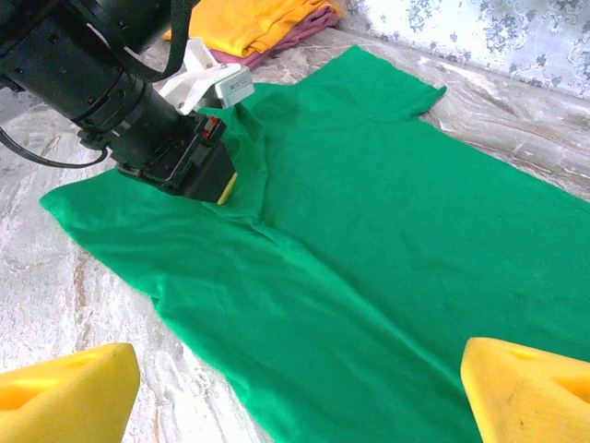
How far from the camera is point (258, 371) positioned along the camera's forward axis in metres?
0.256

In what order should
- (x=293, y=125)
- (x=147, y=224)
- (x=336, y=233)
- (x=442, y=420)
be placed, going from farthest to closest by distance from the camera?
(x=293, y=125) > (x=147, y=224) > (x=336, y=233) > (x=442, y=420)

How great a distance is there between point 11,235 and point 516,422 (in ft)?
1.501

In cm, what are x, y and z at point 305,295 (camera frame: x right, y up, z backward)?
(0.8, -6.0, -29.3)

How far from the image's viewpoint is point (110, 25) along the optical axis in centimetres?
20.4

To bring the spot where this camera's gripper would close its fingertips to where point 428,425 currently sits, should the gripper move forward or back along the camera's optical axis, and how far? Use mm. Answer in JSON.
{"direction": "forward", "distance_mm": 137}

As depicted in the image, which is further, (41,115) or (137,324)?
(41,115)

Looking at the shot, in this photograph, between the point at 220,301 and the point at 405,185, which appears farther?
the point at 405,185

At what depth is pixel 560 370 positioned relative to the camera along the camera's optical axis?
0.236ft

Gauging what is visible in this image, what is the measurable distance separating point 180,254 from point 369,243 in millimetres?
171

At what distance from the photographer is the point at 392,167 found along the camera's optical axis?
1.215ft

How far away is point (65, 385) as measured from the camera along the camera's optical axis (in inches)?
2.74

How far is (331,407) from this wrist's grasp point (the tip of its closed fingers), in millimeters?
175

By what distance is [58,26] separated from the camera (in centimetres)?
19.9

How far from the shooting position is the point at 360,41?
542 millimetres

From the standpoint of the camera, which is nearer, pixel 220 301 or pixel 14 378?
pixel 14 378

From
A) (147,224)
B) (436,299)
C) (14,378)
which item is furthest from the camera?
(147,224)

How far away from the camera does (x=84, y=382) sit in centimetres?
7.3

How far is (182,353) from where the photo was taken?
10.93 inches

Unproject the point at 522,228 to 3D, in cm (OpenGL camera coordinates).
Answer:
(19.7, -0.6, -31.1)

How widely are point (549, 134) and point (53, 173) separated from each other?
567 mm

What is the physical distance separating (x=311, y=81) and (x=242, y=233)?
0.844 ft

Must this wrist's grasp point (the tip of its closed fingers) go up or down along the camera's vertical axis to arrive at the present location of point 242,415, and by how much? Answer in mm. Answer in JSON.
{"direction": "down", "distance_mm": 98}

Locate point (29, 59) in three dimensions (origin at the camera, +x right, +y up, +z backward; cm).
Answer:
(-14.7, 8.9, -19.7)

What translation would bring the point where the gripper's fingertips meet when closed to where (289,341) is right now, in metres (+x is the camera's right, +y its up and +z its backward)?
(-0.006, -0.055, -0.178)

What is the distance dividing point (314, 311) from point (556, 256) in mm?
203

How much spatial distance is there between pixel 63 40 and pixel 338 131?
0.909 feet
